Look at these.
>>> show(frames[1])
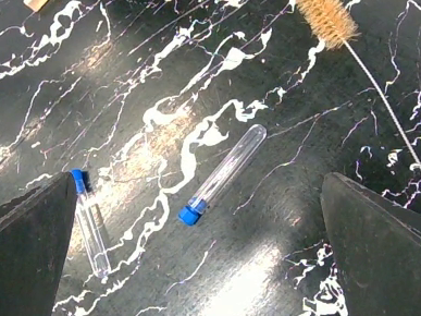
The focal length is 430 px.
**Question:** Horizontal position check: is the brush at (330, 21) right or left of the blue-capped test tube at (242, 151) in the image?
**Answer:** Right

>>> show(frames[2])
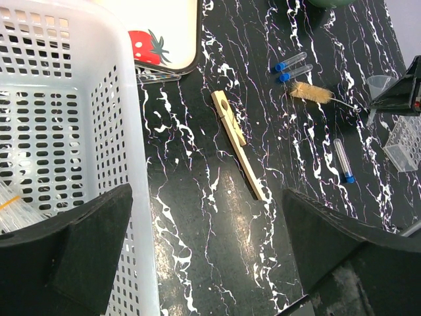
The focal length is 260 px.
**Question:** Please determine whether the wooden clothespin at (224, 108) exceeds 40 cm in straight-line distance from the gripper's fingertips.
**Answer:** No

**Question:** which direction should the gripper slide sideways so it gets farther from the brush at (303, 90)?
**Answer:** Left

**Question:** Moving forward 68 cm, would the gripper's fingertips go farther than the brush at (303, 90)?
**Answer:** Yes

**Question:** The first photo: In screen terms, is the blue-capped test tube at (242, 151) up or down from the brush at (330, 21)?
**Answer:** Down

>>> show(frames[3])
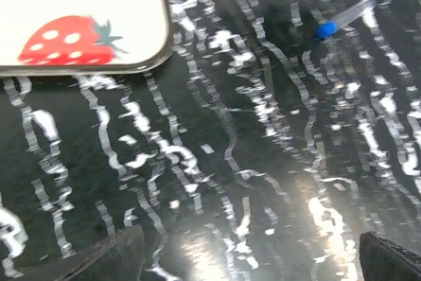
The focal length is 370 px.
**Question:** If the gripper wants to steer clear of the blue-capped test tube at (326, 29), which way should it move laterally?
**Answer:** Left

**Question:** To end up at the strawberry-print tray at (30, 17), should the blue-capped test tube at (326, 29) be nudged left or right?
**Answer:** Left

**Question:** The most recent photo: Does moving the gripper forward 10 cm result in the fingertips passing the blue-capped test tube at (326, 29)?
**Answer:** No

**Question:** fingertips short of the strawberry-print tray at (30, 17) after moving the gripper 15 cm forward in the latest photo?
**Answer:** Yes

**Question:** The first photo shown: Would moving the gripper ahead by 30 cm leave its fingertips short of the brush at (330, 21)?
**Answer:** No

